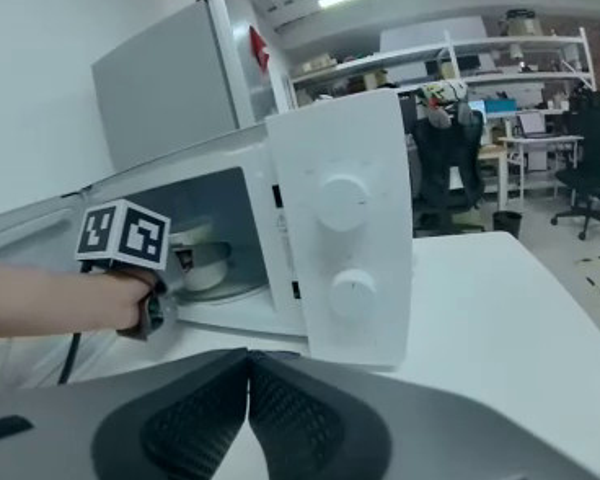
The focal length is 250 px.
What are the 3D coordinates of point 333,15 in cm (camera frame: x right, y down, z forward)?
(60.6, -304.5, 271.0)

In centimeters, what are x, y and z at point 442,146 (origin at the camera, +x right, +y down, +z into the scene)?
(101.1, -63.1, 159.7)

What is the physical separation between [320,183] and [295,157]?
2.7 cm

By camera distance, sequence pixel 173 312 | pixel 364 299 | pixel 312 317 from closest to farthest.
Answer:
pixel 364 299, pixel 312 317, pixel 173 312

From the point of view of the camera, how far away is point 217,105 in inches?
23.63

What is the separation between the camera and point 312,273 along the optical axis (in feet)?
0.701

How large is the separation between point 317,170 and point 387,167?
0.162 ft

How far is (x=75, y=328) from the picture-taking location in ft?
0.544

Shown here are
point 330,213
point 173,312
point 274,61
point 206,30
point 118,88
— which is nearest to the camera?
point 330,213

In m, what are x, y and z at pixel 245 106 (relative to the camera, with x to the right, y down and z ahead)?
(-0.134, -0.352, 0.588)

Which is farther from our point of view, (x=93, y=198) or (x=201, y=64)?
(x=201, y=64)

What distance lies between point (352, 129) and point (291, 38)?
13.095 feet

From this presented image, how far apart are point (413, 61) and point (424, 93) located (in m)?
1.883

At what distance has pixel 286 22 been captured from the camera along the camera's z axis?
8.764 ft

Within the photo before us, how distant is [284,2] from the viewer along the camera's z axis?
2434 mm

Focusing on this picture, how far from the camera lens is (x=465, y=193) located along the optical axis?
1686 millimetres

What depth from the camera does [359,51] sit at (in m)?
3.719

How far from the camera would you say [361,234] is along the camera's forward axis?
0.189m

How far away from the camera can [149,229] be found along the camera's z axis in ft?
0.753

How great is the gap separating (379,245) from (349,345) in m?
0.108

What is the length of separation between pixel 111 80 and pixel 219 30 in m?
0.424

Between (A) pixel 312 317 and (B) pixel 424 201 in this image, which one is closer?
(A) pixel 312 317
